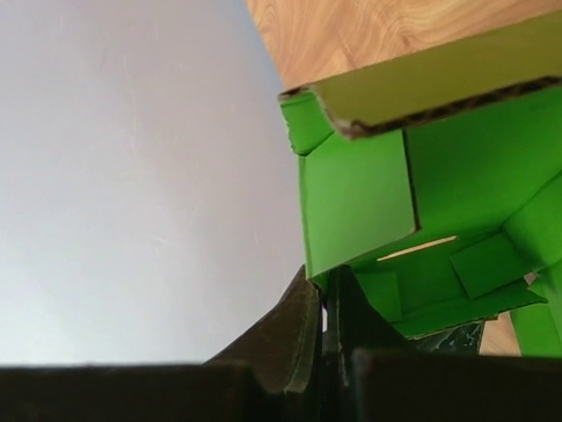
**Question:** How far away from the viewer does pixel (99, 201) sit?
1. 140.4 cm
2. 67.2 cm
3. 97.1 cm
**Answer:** 2

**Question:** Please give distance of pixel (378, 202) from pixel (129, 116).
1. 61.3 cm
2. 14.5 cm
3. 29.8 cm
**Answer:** 1

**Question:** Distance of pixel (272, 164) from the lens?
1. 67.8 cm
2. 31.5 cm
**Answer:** 1

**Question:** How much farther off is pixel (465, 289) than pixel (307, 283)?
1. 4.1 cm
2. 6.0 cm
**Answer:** 2

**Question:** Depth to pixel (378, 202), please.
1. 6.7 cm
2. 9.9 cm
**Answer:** 2

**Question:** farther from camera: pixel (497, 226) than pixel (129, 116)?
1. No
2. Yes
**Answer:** 1

